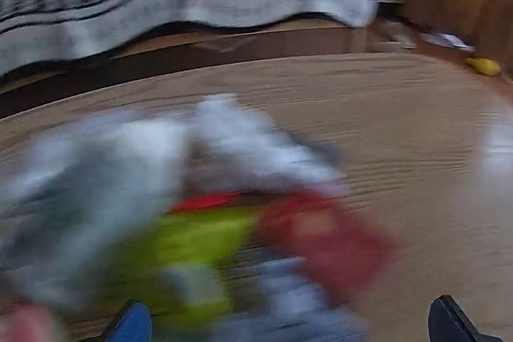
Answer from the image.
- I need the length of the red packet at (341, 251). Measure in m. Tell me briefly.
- It measures roughly 0.08 m.
